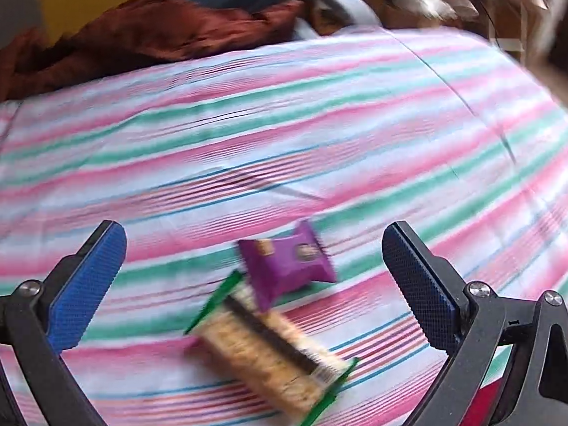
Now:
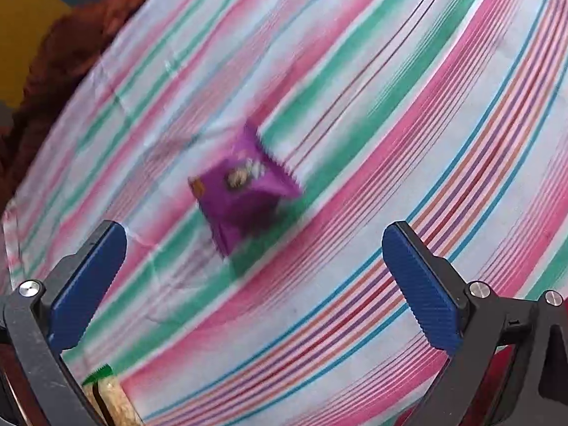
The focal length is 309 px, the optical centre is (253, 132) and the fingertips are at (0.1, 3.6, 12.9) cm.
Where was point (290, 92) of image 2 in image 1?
[363, 197]
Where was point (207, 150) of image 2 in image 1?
[280, 201]
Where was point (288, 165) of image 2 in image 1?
[342, 245]
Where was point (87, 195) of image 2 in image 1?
[126, 164]
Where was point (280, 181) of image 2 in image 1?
[329, 257]
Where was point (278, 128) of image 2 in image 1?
[346, 216]
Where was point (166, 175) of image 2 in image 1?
[230, 198]
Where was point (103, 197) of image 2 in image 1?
[147, 178]
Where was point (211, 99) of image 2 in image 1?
[298, 166]
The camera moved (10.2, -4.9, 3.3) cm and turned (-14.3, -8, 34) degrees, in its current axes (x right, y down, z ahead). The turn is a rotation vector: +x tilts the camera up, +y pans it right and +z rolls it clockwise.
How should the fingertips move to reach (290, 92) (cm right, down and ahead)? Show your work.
Match in image 1: (363, 197)
Lens distortion: too large to triangulate
Depth ~ 20.2 cm
Right of the camera = (x - centre x) * depth / focal length = (290 - 253) * 20.2 / 309 = 2.4 cm
Down from the camera = (y - centre y) * depth / focal length = (92 - 132) * 20.2 / 309 = -2.6 cm
Offset = (right, down, depth) - fingertips = (2.4, -2.6, 20.2) - (0.1, 3.6, 12.9) = (2.3, -6.2, 7.3) cm
If I closed now, would that point be between the fingertips? no
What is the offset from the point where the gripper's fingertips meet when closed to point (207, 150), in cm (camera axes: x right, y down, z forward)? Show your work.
Match in image 1: (280, 201)
Lens distortion: small
Without the rotation = (280, 201) rotated by (14.3, 8, -34) degrees = (334, 88)
Shift in x = 334 - 207 = 127 px
Pixels from centre = 334 - 253 = 81 px
Depth = (focal length * move right - pixels from centre * move ahead) / shift = (309 * 10.2 - 81 * 3.3) / 127 = (3151.8 - 267.3) / 127 = 2884.5 / 127 = 22.7 cm
Right of the camera = (x - centre x) * depth / focal length = (207 - 253) * 22.7 / 309 = -3.4 cm
Down from the camera = (y - centre y) * depth / focal length = (150 - 132) * 22.7 / 309 = 1.3 cm
Offset = (right, down, depth) - fingertips = (-3.4, 1.3, 22.7) - (0.1, 3.6, 12.9) = (-3.5, -2.3, 9.8) cm
If I closed now, would that point be between the fingertips? no
